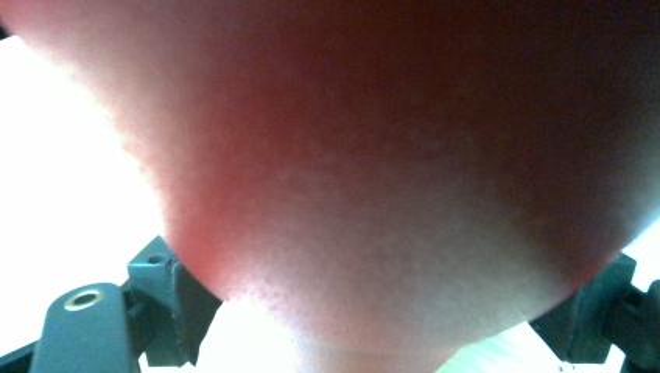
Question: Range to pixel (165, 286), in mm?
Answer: I'd say 69mm.

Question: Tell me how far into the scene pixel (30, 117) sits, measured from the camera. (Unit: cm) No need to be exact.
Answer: Approximately 27cm.

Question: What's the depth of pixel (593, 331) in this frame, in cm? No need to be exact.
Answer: It's 7cm away.

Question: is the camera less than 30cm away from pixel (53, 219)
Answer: Yes

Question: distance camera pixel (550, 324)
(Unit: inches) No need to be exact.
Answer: Pixel (550, 324) sits about 3in away.

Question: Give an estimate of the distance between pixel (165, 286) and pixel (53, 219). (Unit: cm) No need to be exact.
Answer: Around 20cm.

